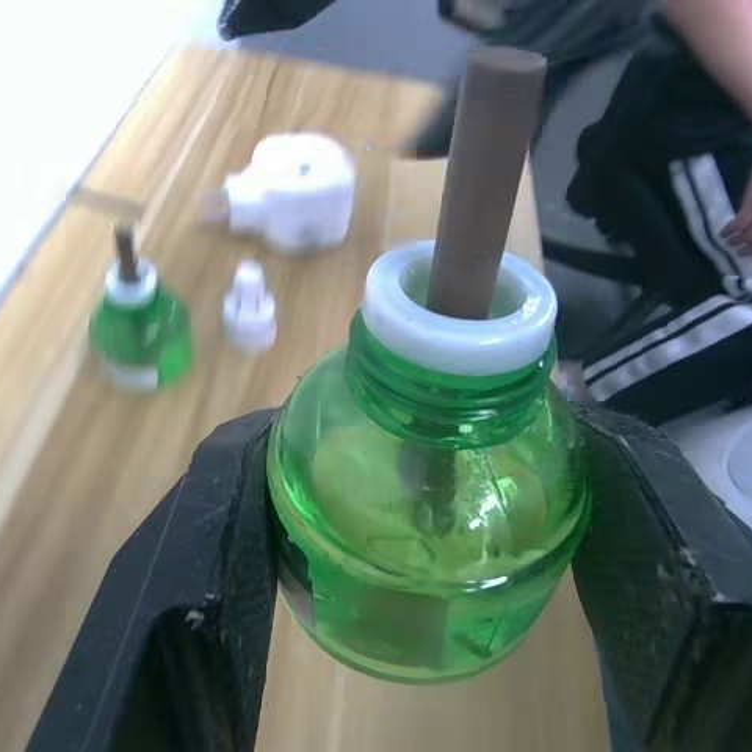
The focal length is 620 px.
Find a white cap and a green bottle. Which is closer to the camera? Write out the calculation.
White cap: pixel (249, 304), depth ≈ 29.4 cm
Green bottle: pixel (426, 470), depth ≈ 7.1 cm
Compare the depths: 7.1 < 29.4
Closer to the camera: green bottle
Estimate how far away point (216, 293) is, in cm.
32.9
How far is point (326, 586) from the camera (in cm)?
7.6
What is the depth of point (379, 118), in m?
0.463
